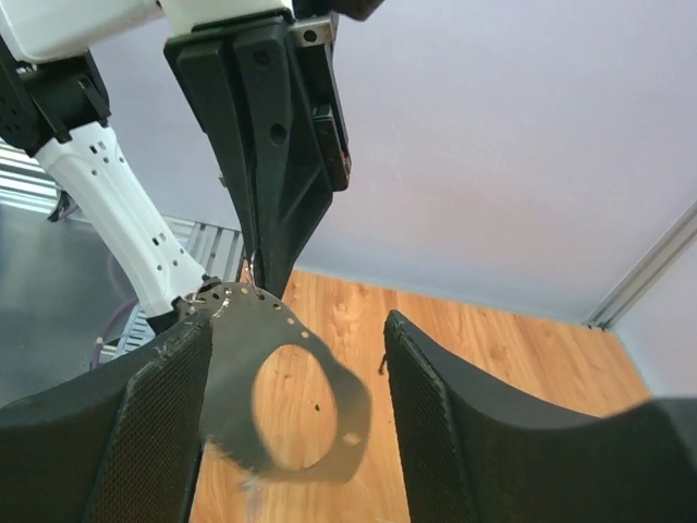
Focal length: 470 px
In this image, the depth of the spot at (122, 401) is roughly 8cm.
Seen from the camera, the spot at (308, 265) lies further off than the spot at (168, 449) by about 77cm.
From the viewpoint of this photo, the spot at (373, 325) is 75cm away.
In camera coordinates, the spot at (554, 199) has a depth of 80cm.
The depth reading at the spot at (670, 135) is 73cm.
